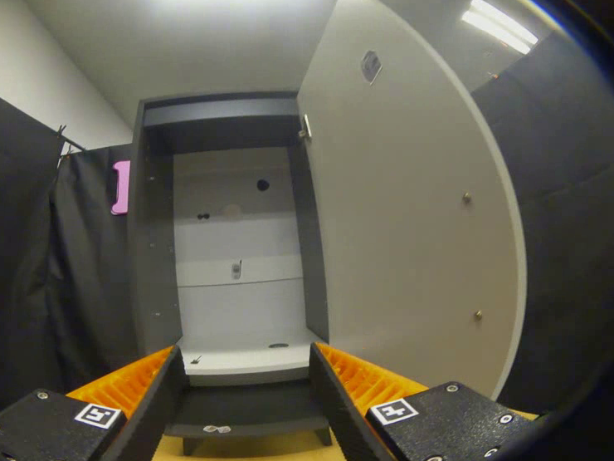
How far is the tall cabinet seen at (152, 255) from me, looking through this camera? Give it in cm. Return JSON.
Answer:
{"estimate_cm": 48.2}
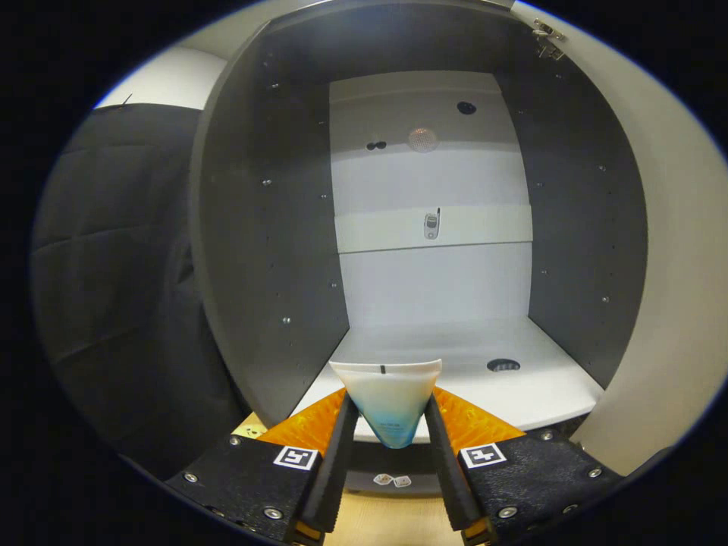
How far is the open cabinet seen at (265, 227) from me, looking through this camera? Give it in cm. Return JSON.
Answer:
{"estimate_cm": 23.7}
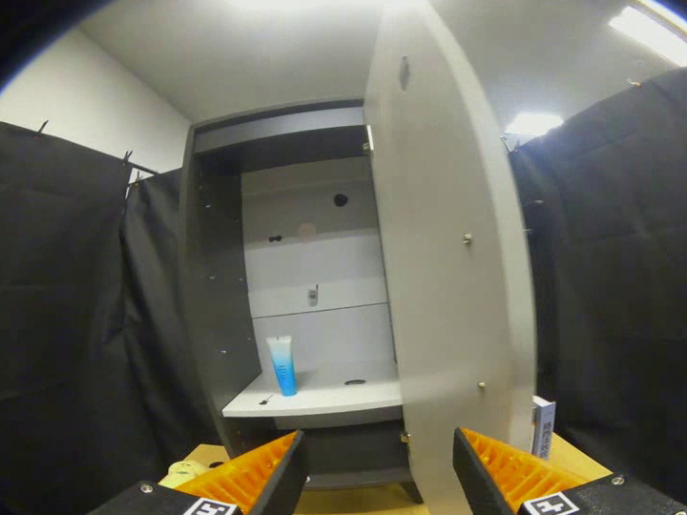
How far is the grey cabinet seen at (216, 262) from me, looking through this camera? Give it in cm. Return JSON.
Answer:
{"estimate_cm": 60.7}
